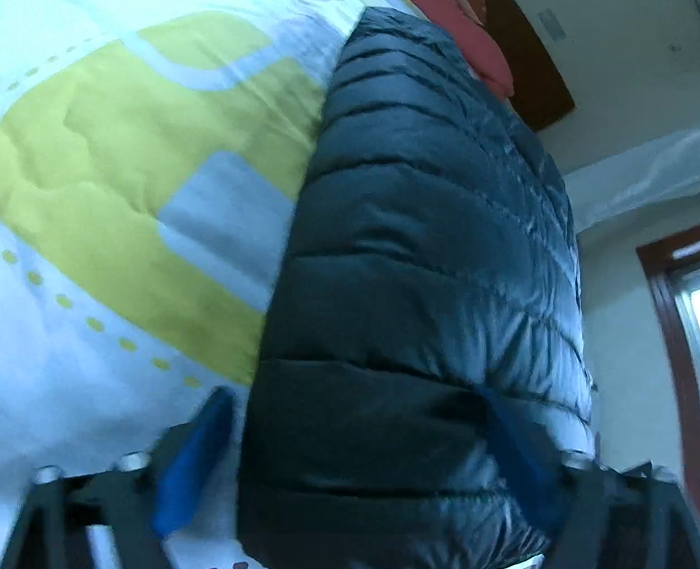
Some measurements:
Query: What's the distance from my viewpoint to point column 631, row 229?
A) 1510 mm B) 838 mm
Result: B) 838 mm
Query: How far off is point column 569, row 163 from point column 383, row 318?
A) 1653 mm B) 887 mm
Result: A) 1653 mm
Query: Check whether the distance from the camera to point column 435, row 489 is below 54 mm.
A) No B) Yes
Result: A) No
Query: Find the distance between point column 97, row 173 and the camera.
A) 230 mm B) 159 mm C) 111 mm
Result: C) 111 mm
Query: From this vantage point, how far off is point column 649, row 255?
A) 1485 mm B) 776 mm
Result: B) 776 mm
